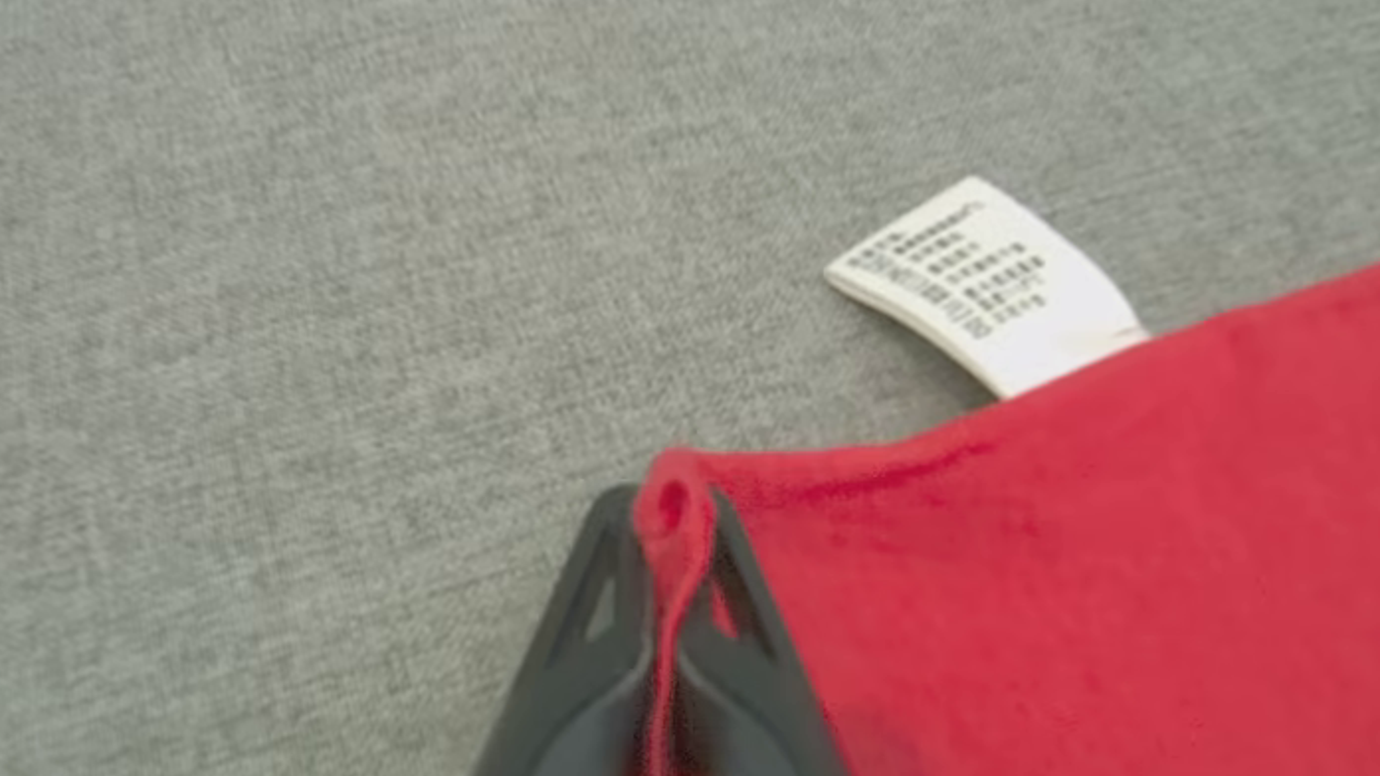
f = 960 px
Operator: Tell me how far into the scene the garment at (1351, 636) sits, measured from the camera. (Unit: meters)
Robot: Its depth is about 0.100 m.
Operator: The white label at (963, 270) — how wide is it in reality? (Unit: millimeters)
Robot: It measures about 30 mm.
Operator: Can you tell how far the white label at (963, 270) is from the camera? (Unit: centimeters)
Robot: It's roughly 11.6 cm from the lens.
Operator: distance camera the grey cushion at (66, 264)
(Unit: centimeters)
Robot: I'd estimate 12.0 cm.
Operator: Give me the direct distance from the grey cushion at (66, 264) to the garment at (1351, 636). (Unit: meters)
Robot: They're about 0.156 m apart.
